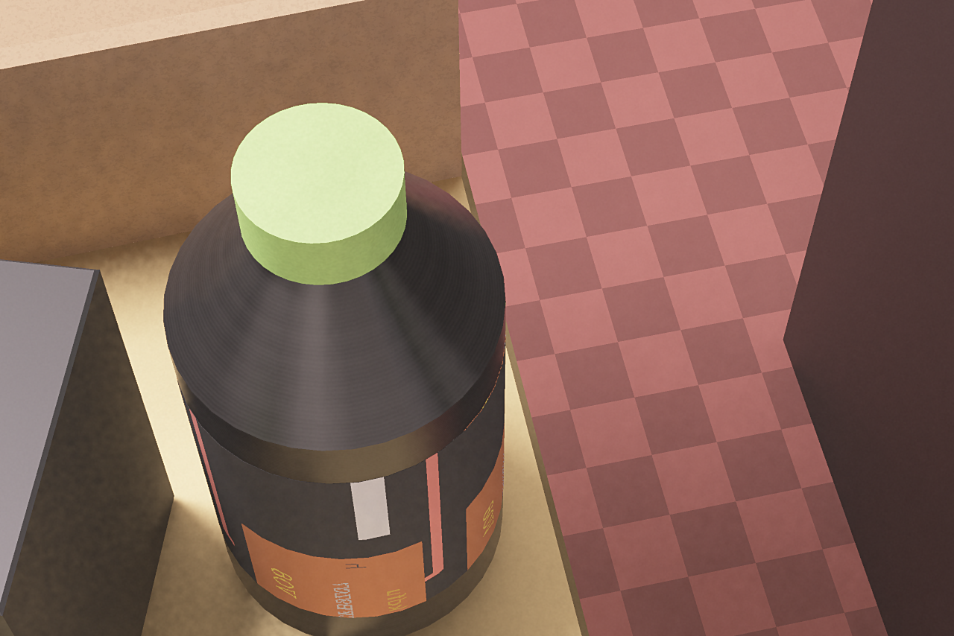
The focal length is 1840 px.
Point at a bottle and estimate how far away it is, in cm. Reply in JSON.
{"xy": [343, 377], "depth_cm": 33.0}
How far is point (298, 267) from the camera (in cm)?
31.7
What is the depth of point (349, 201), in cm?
31.4
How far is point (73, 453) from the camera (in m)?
0.346
